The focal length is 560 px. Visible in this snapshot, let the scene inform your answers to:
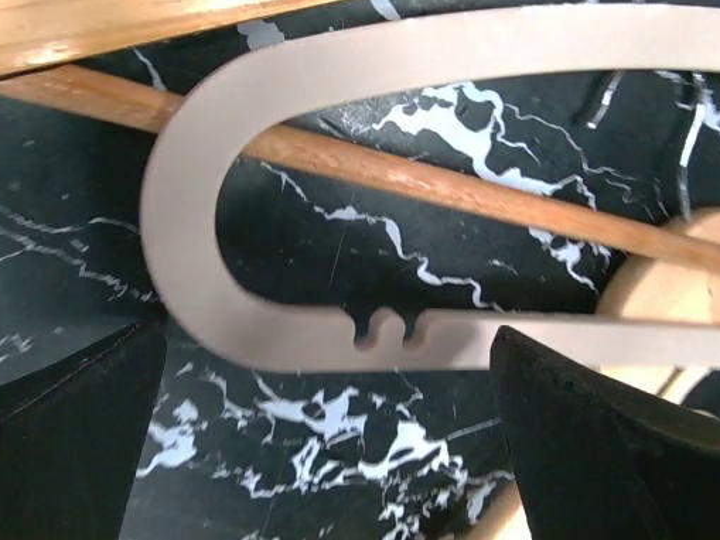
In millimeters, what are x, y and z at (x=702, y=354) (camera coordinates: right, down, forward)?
(120, 30, 201)

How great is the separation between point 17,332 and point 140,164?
0.056 meters

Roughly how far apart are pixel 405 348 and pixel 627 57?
9.3 cm

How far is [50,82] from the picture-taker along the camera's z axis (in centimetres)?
10.9

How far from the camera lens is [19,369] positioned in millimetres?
144

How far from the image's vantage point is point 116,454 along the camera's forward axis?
117 millimetres

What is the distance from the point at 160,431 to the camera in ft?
0.549

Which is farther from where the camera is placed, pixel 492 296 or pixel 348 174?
pixel 492 296

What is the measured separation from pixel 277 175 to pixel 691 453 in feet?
0.364

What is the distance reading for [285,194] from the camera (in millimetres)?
150

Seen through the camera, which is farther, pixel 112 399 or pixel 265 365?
pixel 265 365

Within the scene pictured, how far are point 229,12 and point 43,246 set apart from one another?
74 mm

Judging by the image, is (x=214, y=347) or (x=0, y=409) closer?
(x=0, y=409)

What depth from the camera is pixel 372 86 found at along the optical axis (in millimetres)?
123

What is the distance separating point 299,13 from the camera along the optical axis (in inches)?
5.22

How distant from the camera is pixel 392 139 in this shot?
0.155m

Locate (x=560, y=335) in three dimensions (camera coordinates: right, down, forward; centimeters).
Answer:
(6.1, 2.0, 17.3)

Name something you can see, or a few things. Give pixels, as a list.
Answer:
- pale flat wooden hanger [180,201]
